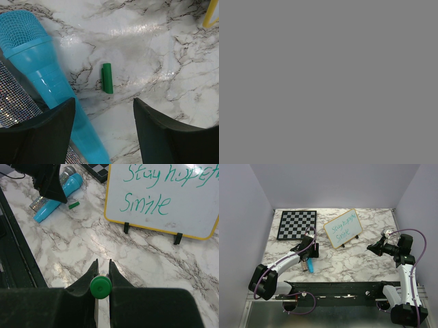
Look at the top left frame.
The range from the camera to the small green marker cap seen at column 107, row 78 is 7.1 inches.
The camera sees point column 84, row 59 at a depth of 7.0 inches.
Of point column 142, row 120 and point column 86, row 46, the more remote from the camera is point column 86, row 46.
